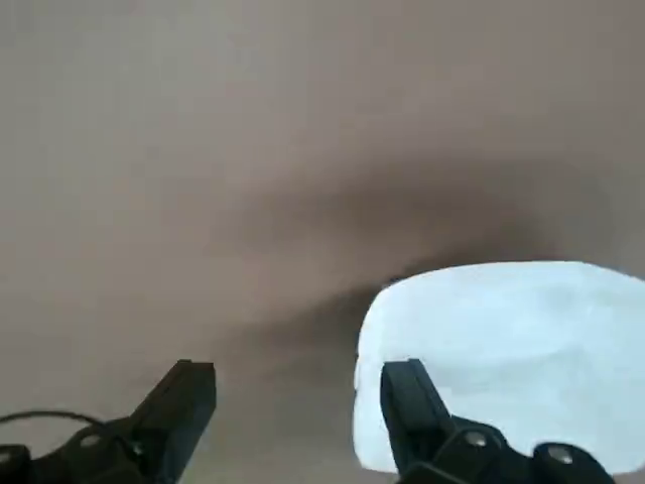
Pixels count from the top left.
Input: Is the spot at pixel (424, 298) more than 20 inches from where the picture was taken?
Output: no
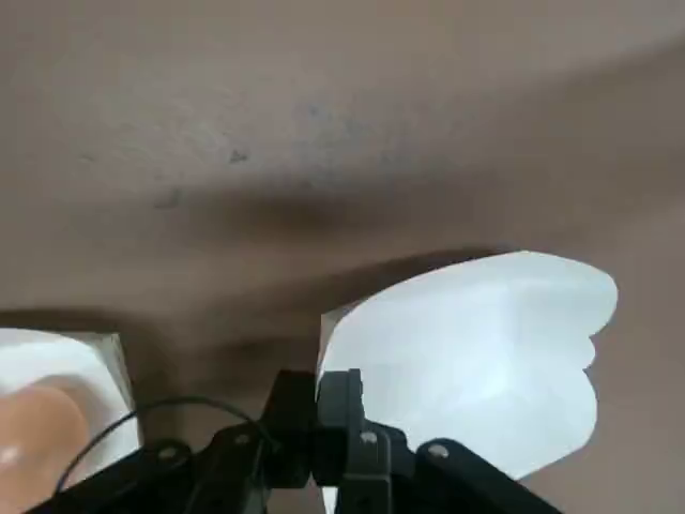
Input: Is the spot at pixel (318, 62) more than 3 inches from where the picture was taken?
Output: yes
